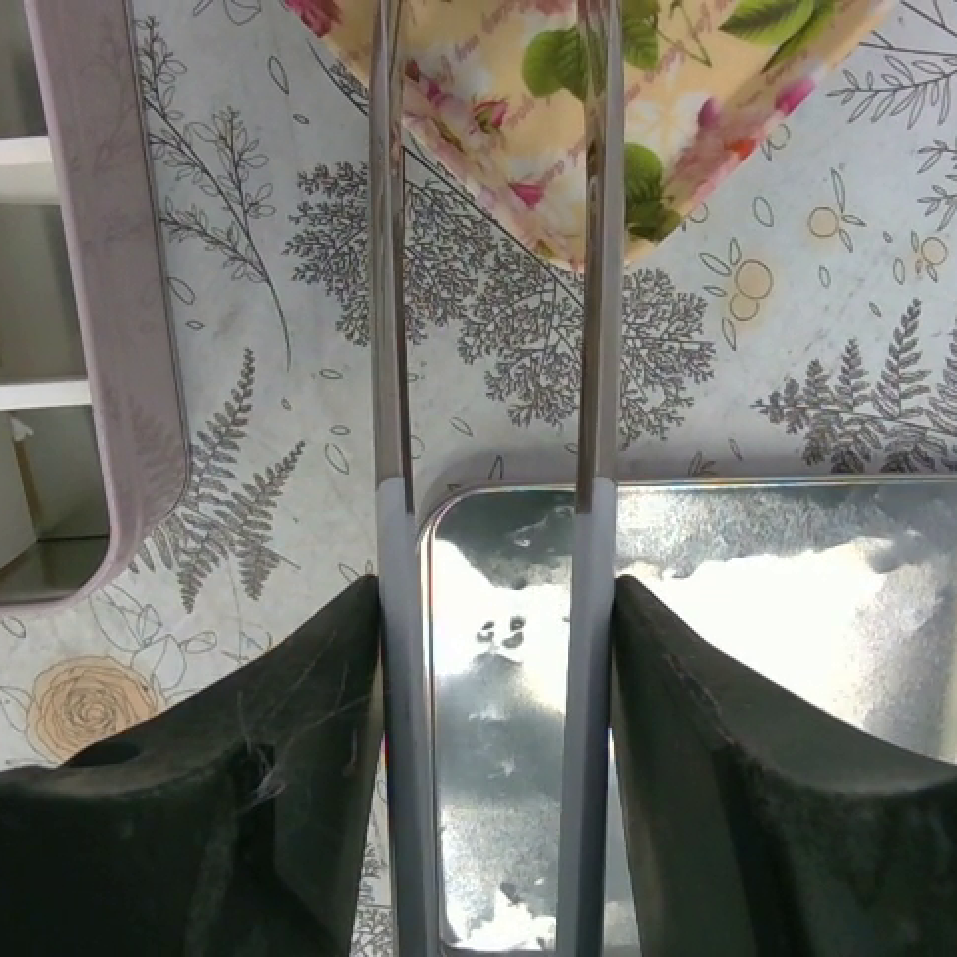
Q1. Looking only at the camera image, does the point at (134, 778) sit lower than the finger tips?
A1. Yes.

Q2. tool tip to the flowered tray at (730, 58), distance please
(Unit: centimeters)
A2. Roughly 15.6 cm.

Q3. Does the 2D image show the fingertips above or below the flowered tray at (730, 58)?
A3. Below.

